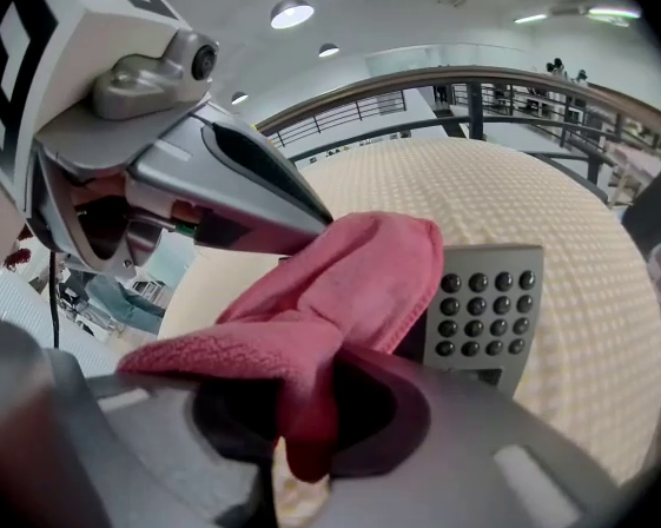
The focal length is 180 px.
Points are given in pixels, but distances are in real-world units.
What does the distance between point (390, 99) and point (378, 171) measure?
7.307 meters

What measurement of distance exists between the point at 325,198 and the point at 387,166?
0.180 meters

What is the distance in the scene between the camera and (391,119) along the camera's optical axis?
16.802 feet

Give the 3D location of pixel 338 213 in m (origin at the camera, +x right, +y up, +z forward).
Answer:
(0.017, 0.098, 0.341)

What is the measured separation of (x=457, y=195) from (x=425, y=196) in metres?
0.055

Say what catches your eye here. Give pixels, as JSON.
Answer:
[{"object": "pink cloth", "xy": [345, 272]}]

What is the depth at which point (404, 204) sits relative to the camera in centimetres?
28.7

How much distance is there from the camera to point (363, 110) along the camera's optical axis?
16.893ft

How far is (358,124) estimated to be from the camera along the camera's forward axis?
541.6 cm

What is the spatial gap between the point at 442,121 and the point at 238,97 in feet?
21.347

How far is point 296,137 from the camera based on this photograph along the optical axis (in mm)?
6162

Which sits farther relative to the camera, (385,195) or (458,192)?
(385,195)

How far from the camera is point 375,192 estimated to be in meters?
0.345

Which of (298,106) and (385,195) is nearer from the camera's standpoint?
(385,195)

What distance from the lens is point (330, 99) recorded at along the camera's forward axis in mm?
577

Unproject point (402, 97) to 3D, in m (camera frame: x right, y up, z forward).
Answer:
(2.580, 5.628, 4.482)

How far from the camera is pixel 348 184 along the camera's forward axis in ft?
1.360
